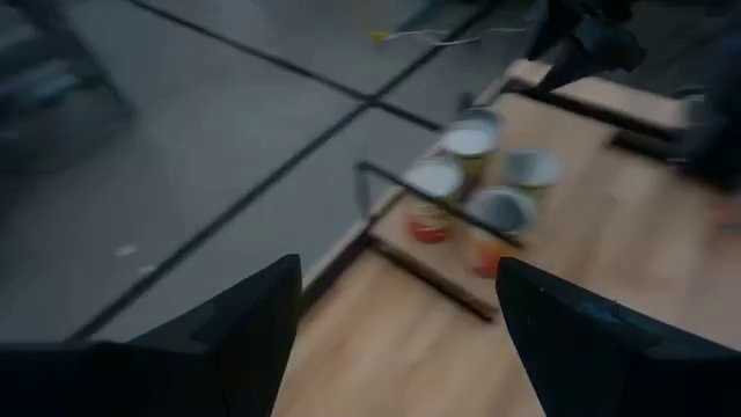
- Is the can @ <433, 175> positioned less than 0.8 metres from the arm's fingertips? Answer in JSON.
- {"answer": true}
